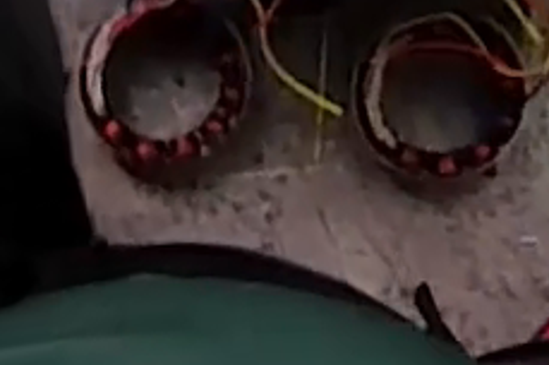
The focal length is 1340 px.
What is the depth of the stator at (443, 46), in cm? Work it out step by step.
Opposite edges: (354, 96), (529, 96)
True span ≈ 11.9 cm
Span in the image = 529 − 354 = 175 px
Depth = focal length × true span ÷ span in the image = 1340 × 11.9 ÷ 175 = 91.1 cm
